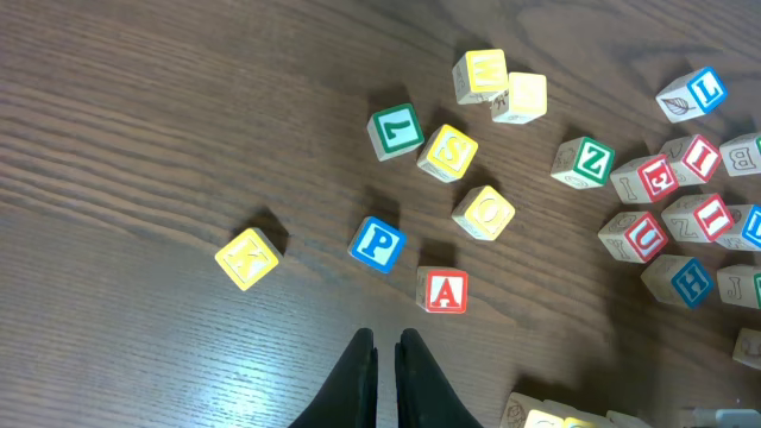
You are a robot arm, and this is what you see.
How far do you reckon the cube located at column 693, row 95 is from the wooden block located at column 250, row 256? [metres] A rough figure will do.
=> My estimate is 0.36 m.
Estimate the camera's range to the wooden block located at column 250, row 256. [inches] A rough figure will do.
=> About 10 in.
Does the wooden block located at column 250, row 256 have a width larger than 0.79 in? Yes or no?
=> Yes.
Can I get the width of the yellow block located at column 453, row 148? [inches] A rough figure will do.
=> 1 in wide.
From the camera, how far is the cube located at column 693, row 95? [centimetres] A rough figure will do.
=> Roughly 31 cm.
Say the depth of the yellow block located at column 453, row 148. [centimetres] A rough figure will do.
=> It's 27 cm away.
